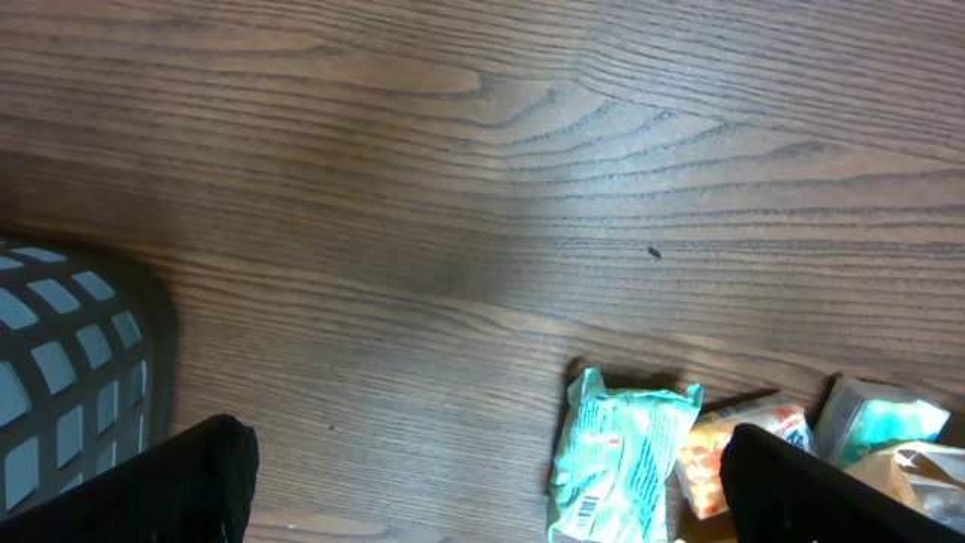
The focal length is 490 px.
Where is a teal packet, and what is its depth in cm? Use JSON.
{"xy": [624, 424], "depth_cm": 26.9}
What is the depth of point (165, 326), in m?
0.27
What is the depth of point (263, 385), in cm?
29.7
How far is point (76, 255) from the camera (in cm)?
25.7
